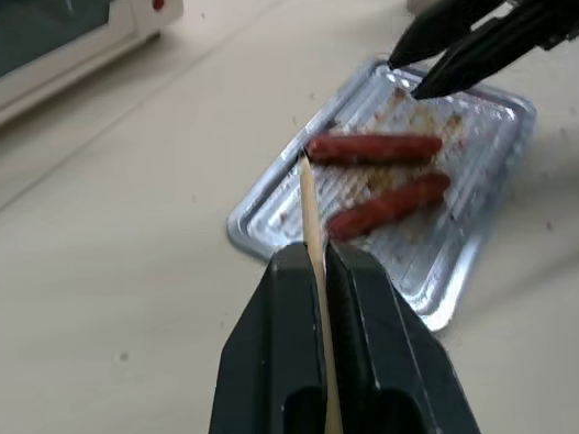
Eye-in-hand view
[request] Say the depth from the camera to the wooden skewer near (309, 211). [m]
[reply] 0.113
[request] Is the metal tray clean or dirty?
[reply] The metal tray is dirty, with brown residue on it.
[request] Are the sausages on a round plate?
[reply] No, on a rectangular metal tray.
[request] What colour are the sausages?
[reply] Dark red.
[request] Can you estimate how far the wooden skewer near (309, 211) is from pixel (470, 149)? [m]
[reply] 0.244
